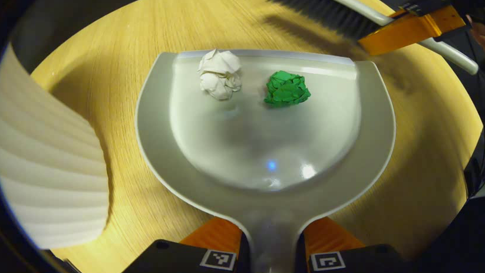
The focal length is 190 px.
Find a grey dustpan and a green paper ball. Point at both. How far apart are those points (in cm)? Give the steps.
Grey dustpan: pixel (159, 114), depth ~ 15.1 cm
Green paper ball: pixel (286, 89), depth ~ 16.7 cm
Offset in the image plane ~ 11.9 cm
Depth offset = 16.7 - 15.1 = 1.6 cm
Total distance = sqrt(offset in the image plane**2 + depth offset**2) = sqrt(11.9**2 + 1.6**2) = 12.0 cm
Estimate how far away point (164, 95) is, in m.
0.162
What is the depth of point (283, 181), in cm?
15.3
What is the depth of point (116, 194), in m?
0.150
